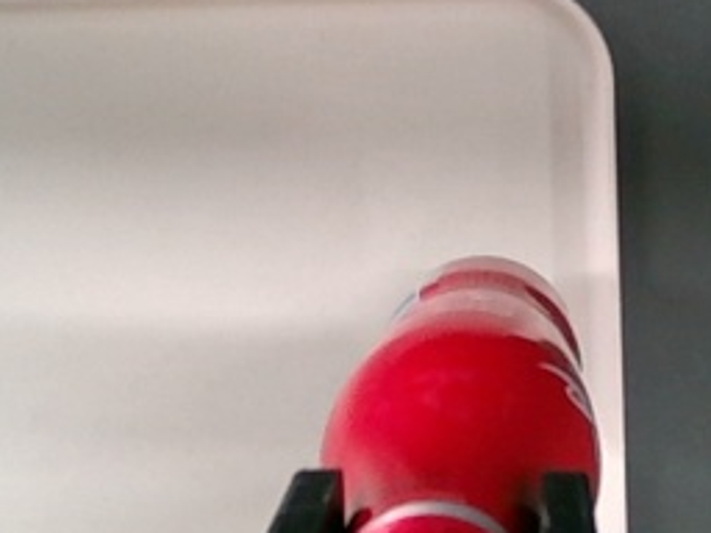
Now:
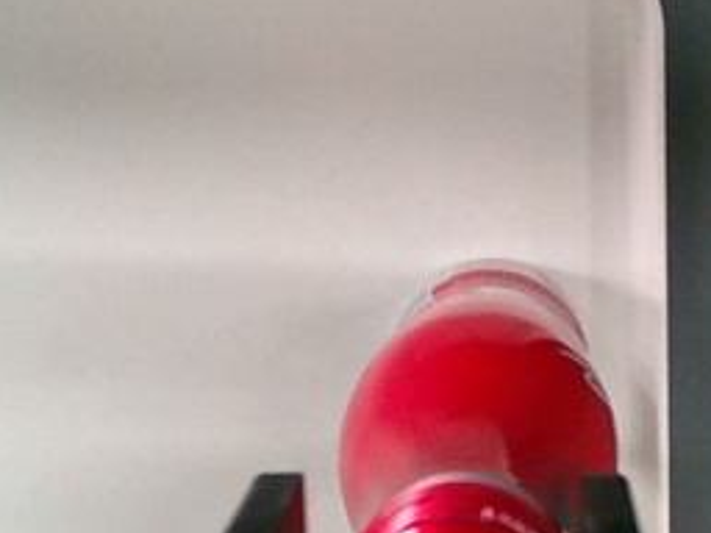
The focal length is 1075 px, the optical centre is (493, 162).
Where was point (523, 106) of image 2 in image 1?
[492, 148]
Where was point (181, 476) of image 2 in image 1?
[195, 479]
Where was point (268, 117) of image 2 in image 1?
[269, 161]
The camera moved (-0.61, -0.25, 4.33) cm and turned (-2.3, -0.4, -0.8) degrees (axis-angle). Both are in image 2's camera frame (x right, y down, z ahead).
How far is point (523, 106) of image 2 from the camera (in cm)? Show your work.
In image 1: (492, 148)
Lens distortion: small
Without the rotation = (492, 148) rotated by (2.3, 0.4, 0.8) degrees = (500, 105)
Parallax in x = 500 − 523 = -23 px
Pixels from centre = 500 − 493 = 7 px
Depth = (focal length × move right − pixels from centre × move ahead) ÷ parallax = (1075 × (-0.61) − 7 × 4.33) ÷ (-23) = (-655.75 − 30.31) ÷ (-23) = -686.06 ÷ (-23) = 29.8 cm
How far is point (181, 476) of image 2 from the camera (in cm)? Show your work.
In image 1: (195, 479)
Lens distortion: small
Without the rotation = (195, 479) rotated by (2.3, 0.4, 0.8) degrees = (202, 428)
Parallax in y = 428 − 476 = -48 px
Pixels from centre = 428 − 162 = 266 px
Depth = (focal length × move down − pixels from centre × move ahead) ÷ parallax = (1075 × (-0.25) − 266 × 4.33) ÷ (-48) = (-268.75 − 1151.78) ÷ (-48) = -1420.53 ÷ (-48) = 29.6 cm
